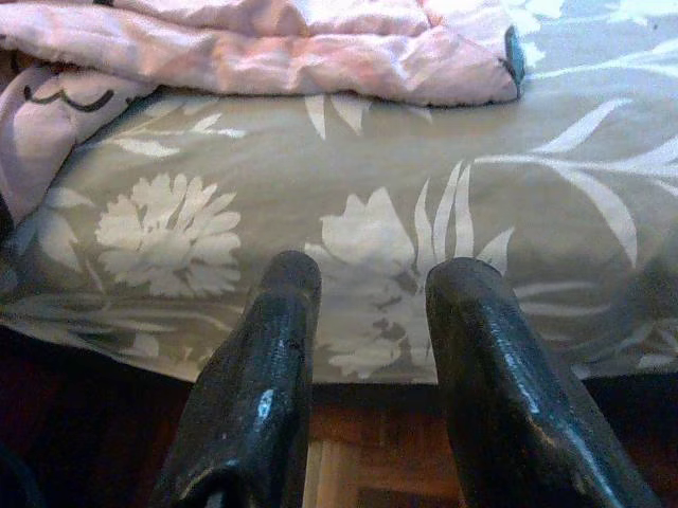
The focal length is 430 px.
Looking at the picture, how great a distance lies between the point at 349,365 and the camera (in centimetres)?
33.3

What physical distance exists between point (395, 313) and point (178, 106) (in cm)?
19.6

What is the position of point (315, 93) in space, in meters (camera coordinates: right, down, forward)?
(-0.016, -0.099, 0.263)

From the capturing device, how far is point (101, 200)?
27.1 centimetres

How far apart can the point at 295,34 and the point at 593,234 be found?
211 mm

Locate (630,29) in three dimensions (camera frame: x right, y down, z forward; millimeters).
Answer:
(184, -143, 268)

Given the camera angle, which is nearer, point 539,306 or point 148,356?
point 539,306

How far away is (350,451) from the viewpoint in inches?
21.93

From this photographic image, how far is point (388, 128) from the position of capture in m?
0.25

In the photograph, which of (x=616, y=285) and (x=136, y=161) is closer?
(x=616, y=285)

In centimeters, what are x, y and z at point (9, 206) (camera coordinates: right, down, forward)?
(-20.8, -2.9, 26.5)

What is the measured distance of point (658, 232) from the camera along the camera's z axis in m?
0.22

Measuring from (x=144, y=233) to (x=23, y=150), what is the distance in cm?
8.6

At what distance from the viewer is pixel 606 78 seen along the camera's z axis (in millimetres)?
248

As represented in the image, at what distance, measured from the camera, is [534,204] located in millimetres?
232

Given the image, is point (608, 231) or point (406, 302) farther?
point (406, 302)

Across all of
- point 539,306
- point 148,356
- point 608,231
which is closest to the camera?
point 608,231

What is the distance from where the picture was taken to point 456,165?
0.24 m

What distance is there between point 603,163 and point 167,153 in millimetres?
255

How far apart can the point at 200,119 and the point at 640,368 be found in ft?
1.14

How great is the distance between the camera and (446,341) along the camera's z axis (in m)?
0.09

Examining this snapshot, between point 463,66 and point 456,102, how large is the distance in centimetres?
1.9

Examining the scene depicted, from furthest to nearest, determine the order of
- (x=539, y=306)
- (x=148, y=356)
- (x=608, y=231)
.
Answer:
1. (x=148, y=356)
2. (x=539, y=306)
3. (x=608, y=231)
